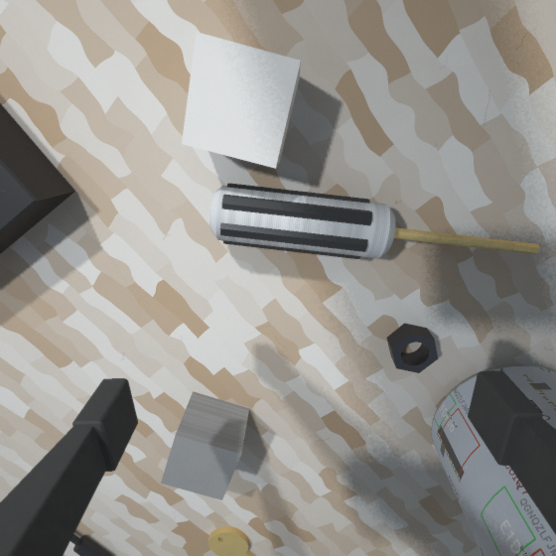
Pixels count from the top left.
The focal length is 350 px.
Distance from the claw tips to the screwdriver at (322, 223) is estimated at 62 millimetres.
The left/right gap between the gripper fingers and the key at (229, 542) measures 38 millimetres left.
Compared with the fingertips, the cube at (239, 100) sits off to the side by 19 millimetres left.
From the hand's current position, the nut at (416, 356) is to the right.
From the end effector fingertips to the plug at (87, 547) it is 236 millimetres.
